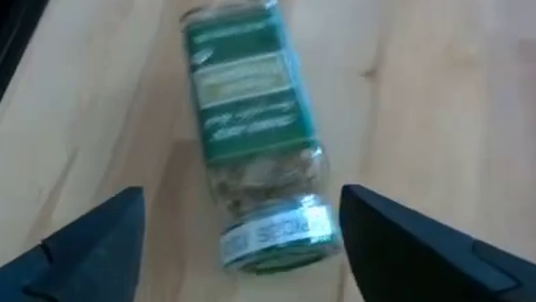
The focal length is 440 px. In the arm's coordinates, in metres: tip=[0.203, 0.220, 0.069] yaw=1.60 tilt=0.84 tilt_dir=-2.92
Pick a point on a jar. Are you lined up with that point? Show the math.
Jar: pixel (257, 133)
Going straight down, the gripper lands at: (265, 242)
Error right in the image ~ -0.002 m
Error up in the image ~ 0.039 m
Image right, in the arm's axes = (cos(yaw), sin(yaw)) = (cos(1.60), sin(1.60)) = (-0.029, 1.000)
Image up, in the arm's axes = (-sin(yaw), cos(yaw)) = (-1.000, -0.029)
Move = error right * image right + error up * image up = -0.002 * (-0.029, 1.000) + 0.039 * (-1.000, -0.029) = (-0.039, -0.003) m
Goal = tip + move = (0.203, 0.220) + (-0.039, -0.003) = (0.164, 0.217) m
Distance to move = sqrt((-0.039)**2 + (-0.003)**2) = 0.039 m
Lined up (within 0.02 m)? 0.039 >= 0.02, so no
